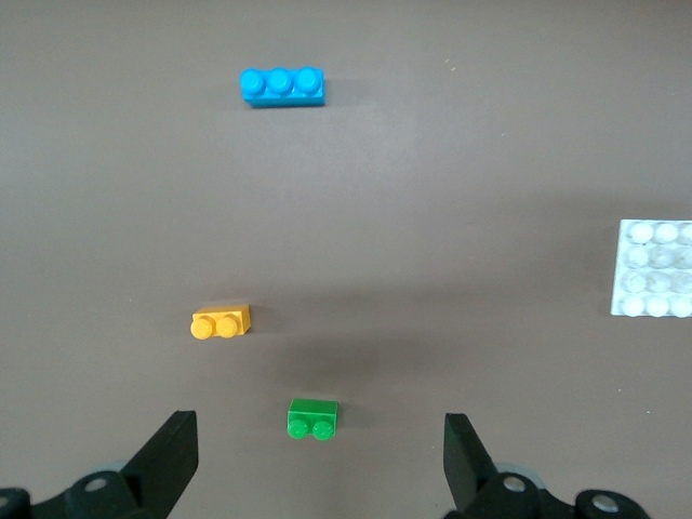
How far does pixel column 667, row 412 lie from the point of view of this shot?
57.8 cm
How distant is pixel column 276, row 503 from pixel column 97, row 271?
41.4 cm
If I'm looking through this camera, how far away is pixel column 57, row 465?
60.3 cm
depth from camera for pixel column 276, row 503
60.9 cm
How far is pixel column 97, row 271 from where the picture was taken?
55.9 cm
